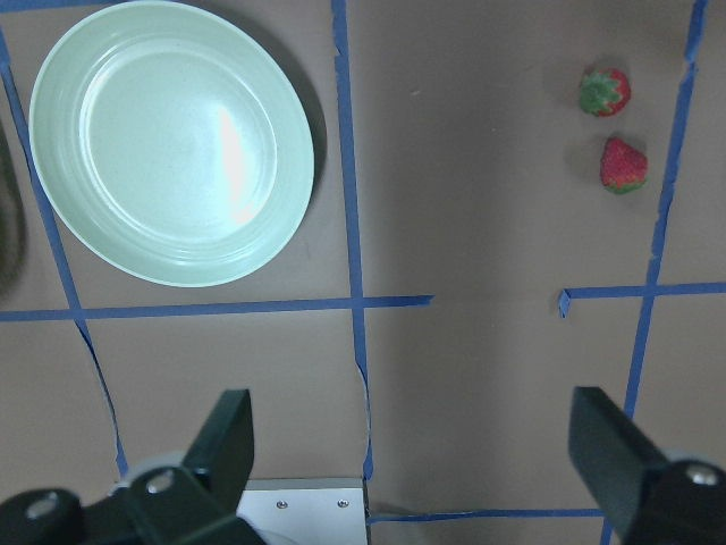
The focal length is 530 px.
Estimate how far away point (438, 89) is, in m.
0.37
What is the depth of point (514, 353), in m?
0.46
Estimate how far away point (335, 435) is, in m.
0.50
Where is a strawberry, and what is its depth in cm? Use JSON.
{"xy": [604, 87], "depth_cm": 34.3}
